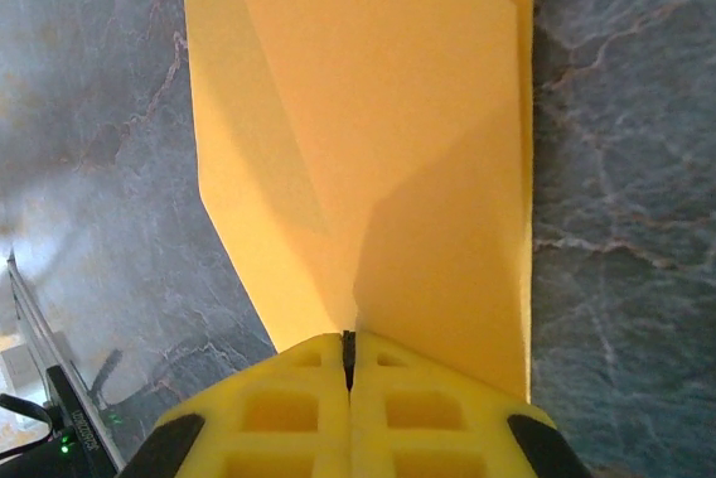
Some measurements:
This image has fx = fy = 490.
### Vertically, in the tool's frame, how far is it from the tool tip's line to the paper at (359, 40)? Answer in a sentence.
Go 5.8 centimeters up.

### I'd like the distance from the camera to the paper. Tell me briefly.
Approximately 7.6 centimeters.

